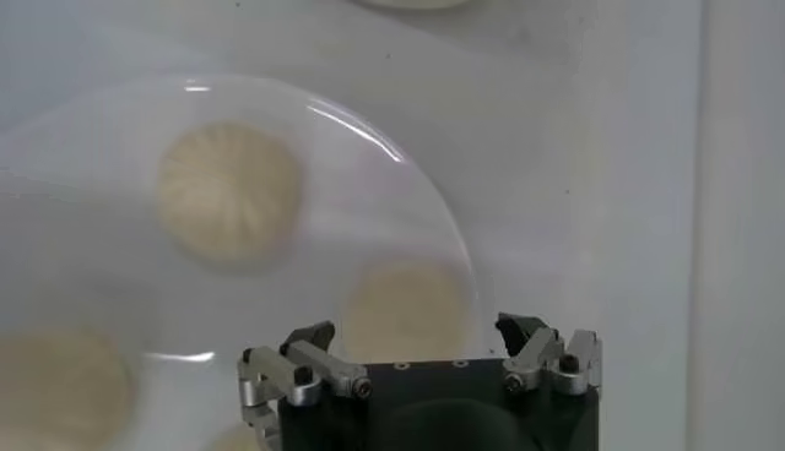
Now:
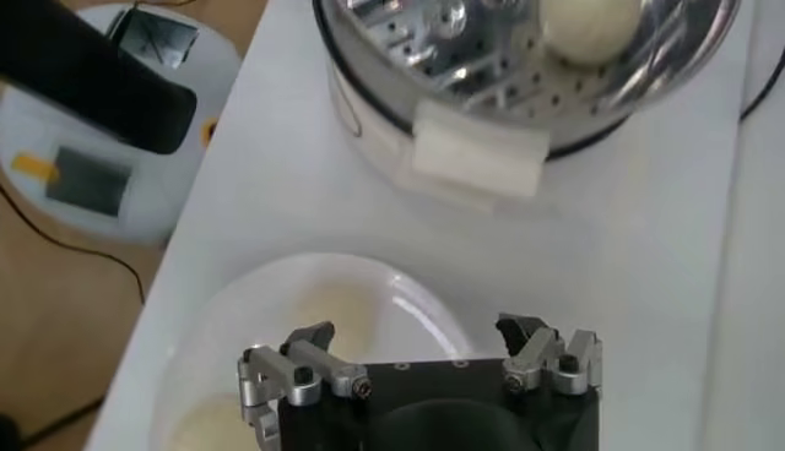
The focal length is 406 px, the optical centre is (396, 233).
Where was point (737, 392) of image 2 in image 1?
[725, 248]
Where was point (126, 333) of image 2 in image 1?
out of view
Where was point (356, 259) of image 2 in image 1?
[267, 91]
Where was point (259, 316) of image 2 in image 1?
[107, 188]
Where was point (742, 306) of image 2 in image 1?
[724, 156]
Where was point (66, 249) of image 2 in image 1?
out of view
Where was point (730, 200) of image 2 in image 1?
[702, 42]
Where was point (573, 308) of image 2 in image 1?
[558, 166]
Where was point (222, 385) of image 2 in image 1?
[49, 309]
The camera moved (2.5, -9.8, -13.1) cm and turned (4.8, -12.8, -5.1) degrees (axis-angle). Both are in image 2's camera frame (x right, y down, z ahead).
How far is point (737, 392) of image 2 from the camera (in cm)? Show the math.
In image 1: (725, 248)
Lens distortion: small
Corrected for the turn = (725, 248) rotated by (-4.8, 12.8, 5.1) degrees = (912, 333)
Shift in x = 912 − 737 = 175 px
Pixels from centre = 912 − 396 = 516 px
Depth = (focal length × move right − pixels from centre × move ahead) ÷ shift = (406 × 2.5 − 516 × (-13.1)) ÷ 175 = (1015 − (-6759.6)) ÷ 175 = 7774.6 ÷ 175 = 44.4 cm
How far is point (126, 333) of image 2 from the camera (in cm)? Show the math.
In image 1: out of view, so can't triangulate
Depth ≈ 106.9 cm
